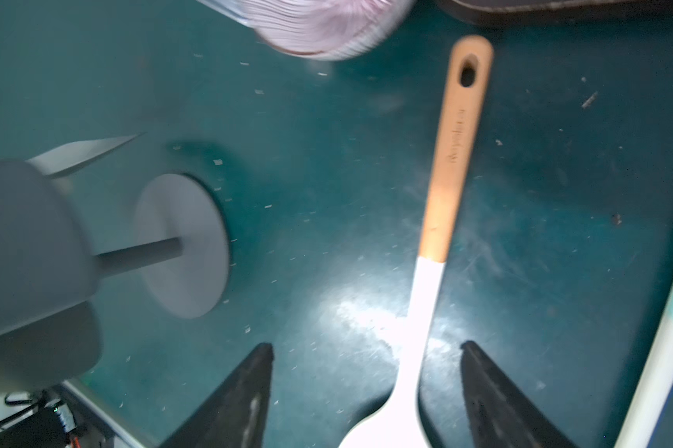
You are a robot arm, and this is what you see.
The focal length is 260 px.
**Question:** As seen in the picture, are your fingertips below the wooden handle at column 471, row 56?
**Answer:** Yes

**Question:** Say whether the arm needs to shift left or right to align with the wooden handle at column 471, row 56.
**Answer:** Right

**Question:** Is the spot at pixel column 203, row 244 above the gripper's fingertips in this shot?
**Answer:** Yes

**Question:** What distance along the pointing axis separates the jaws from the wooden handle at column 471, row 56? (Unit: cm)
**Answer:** 10.3 centimetres

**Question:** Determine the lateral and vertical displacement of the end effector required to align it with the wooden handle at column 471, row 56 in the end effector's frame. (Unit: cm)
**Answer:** 5.8 centimetres right; 9.3 centimetres up

